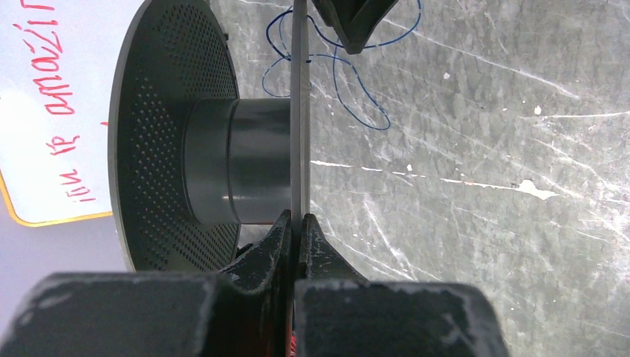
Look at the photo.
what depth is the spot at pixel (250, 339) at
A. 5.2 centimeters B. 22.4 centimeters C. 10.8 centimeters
A.
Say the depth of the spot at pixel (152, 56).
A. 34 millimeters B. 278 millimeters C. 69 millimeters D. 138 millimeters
D.
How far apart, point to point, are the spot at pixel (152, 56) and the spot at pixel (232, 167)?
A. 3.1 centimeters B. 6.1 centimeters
B.
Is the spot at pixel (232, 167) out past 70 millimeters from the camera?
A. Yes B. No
A.
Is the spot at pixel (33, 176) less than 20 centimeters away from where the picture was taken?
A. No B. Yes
A.
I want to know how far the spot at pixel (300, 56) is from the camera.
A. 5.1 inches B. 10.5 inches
A.
